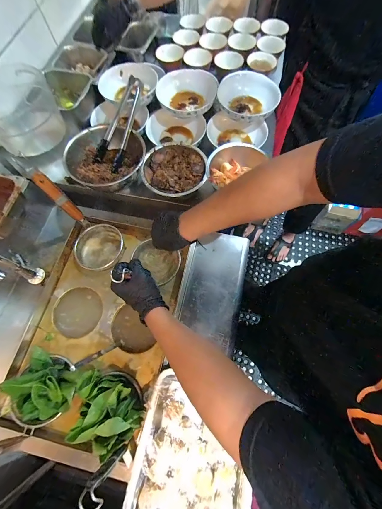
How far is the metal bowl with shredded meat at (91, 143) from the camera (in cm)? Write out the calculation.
Edges: (63, 158), (144, 158)
True size ≈ 22.0 cm
Size in the image = 144 − 63 = 81 px
Focal length ≈ 220 px
Depth = focal length × true size / size in the image = 220 × 22.0 / 81 = 59.8 cm
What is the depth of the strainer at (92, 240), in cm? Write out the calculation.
Edges: (30, 178), (123, 246)
True size ≈ 30.6 cm
Size in the image = √((123 − 30)² + (246 − 178)²) = 115 px
Depth = focal length × true size / size in the image = 220 × 30.6 / 115 = 58.5 cm
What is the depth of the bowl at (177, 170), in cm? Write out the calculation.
Edges: (140, 170), (205, 170)
True size ≈ 17.3 cm
Size in the image = 205 − 140 = 65 px
Depth = focal length × true size / size in the image = 220 × 17.3 / 65 = 58.6 cm
